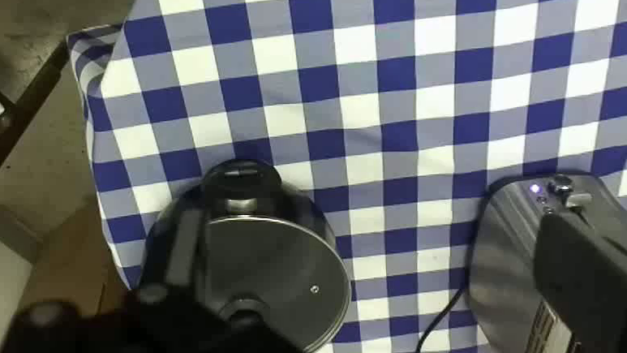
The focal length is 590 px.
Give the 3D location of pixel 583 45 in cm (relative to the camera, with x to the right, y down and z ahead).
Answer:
(29.6, -14.4, 68.5)

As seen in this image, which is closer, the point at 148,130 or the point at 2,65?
the point at 148,130

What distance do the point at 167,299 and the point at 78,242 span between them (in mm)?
1678

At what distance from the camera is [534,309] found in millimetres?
713

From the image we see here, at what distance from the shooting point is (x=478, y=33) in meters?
0.66

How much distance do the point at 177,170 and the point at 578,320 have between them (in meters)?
0.61

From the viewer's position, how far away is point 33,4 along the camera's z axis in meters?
1.52

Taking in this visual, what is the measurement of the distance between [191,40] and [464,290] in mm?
524

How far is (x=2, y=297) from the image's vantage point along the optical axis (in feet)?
5.21

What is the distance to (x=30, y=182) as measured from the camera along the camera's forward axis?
1.75 metres

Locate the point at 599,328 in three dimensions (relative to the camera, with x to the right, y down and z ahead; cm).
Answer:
(6.3, 3.4, 14.0)

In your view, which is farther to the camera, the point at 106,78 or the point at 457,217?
the point at 457,217

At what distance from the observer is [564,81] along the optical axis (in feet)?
2.32

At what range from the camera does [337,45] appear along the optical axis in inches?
25.63

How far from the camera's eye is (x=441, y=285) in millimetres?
862

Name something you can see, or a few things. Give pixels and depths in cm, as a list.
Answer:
- light (535,188): 75.2 cm

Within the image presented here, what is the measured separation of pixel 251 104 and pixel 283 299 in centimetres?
23.1

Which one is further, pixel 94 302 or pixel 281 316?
pixel 94 302
